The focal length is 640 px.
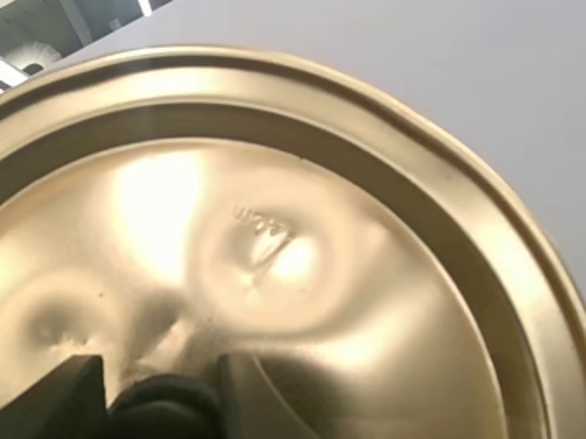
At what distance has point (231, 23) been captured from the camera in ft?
1.123

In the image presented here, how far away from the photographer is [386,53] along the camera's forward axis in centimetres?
35.0

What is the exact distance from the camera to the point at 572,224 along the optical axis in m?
0.333

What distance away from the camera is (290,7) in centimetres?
35.1

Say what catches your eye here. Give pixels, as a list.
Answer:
- round gold metal lid [186,232]

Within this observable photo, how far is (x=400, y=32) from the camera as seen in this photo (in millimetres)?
354
